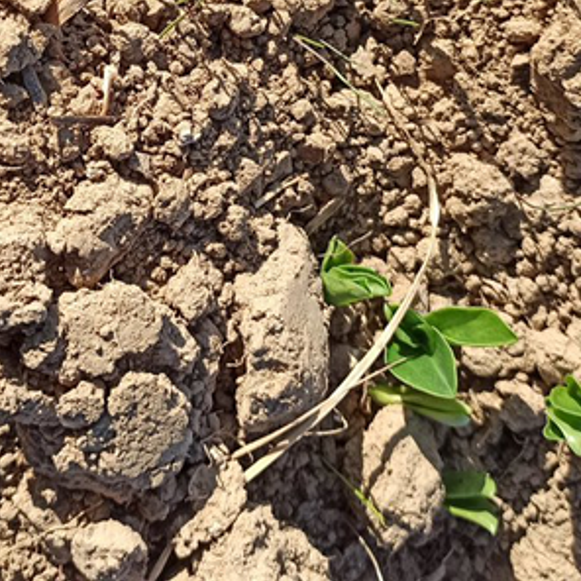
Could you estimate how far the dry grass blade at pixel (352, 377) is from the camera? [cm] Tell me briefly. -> Somewhere near 42 centimetres.
